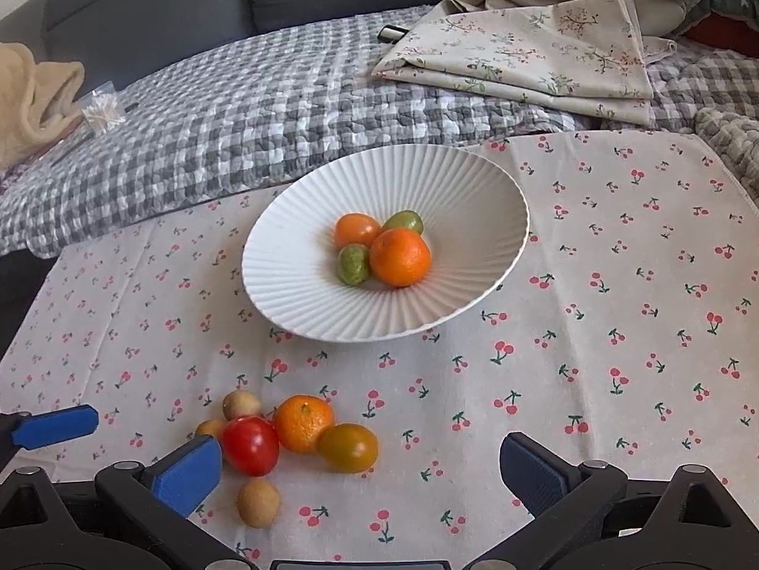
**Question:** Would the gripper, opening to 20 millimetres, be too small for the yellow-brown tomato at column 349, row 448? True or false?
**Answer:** True

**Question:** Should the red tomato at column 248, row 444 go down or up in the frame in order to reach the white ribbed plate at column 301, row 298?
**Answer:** Up

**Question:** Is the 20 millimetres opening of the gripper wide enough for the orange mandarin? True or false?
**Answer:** False

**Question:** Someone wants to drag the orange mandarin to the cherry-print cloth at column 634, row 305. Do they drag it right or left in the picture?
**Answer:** Right

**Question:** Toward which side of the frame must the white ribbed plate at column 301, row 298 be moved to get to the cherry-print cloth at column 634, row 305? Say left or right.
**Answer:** Right

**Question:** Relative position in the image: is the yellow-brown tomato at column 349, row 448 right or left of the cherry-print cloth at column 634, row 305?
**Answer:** Left

